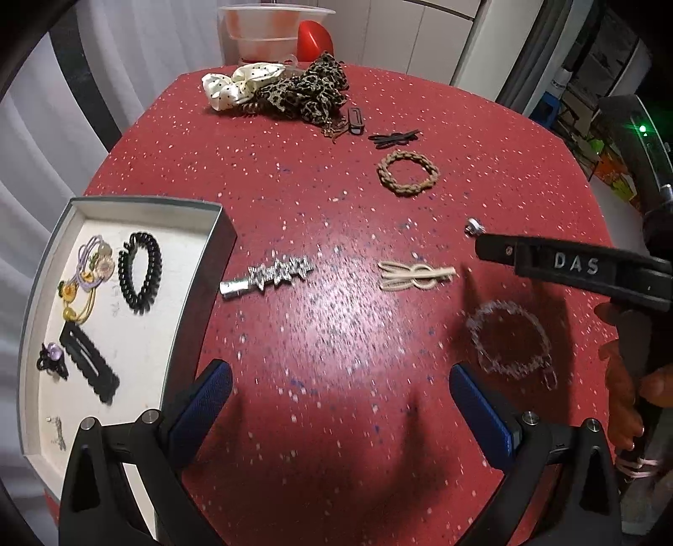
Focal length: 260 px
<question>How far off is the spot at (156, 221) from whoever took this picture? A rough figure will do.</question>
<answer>17 centimetres</answer>
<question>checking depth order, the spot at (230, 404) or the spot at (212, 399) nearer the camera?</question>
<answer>the spot at (212, 399)</answer>
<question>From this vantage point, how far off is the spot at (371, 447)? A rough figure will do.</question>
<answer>14 centimetres</answer>
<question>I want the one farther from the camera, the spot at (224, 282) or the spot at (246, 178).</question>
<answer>the spot at (246, 178)</answer>
